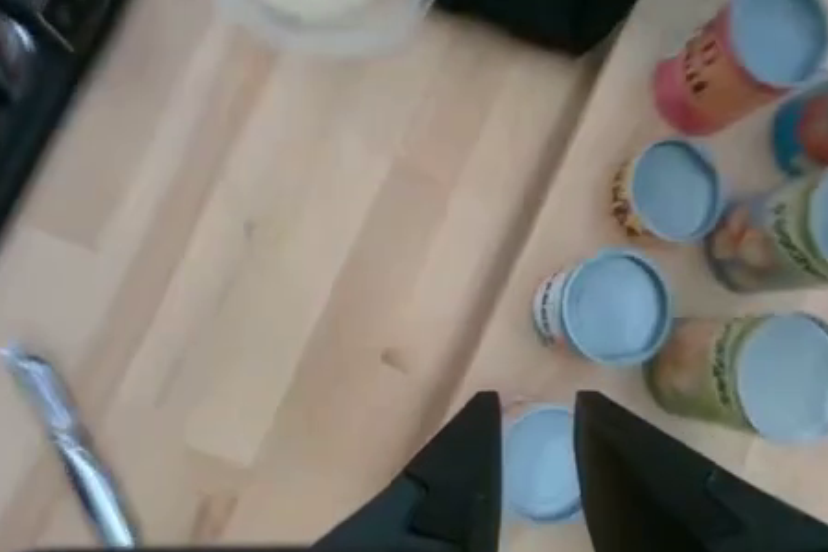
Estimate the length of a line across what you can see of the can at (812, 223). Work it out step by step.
Real size ≈ 6.2 cm
Edges: (809, 175), (817, 287)
Size in the image = sqrt((817 - 809)^2 + (287 - 175)^2) = 112 px
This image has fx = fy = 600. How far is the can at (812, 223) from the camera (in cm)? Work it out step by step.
Depth = focal length * real size / size in the image = 600 * 6.2 / 112 = 33.2 cm
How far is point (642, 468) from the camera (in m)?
0.075
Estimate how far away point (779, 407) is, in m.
0.308
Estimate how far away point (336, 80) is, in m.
0.402
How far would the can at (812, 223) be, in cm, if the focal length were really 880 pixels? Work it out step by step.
Depth = focal length * real size / size in the image = 880 * 6.2 / 112 = 48.7 cm
